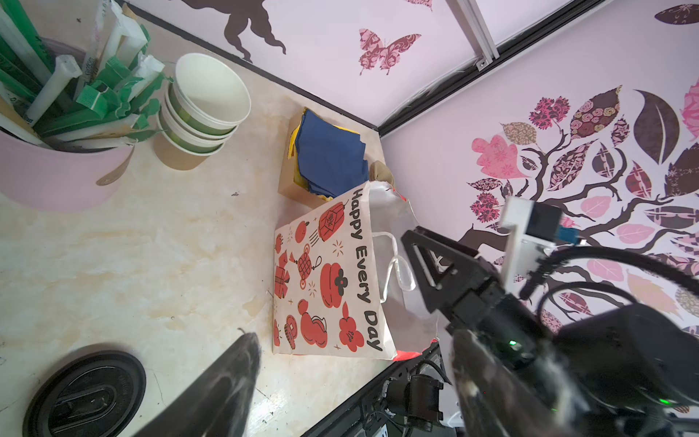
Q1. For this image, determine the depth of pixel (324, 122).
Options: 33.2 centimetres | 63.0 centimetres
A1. 63.0 centimetres

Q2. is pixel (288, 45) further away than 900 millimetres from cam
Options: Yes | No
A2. No

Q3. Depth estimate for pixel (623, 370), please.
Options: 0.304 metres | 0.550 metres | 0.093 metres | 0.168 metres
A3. 0.168 metres

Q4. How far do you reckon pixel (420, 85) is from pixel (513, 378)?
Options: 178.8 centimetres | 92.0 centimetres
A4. 92.0 centimetres

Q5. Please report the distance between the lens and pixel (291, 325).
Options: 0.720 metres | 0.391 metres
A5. 0.391 metres

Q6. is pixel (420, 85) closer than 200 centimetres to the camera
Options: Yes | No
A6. Yes

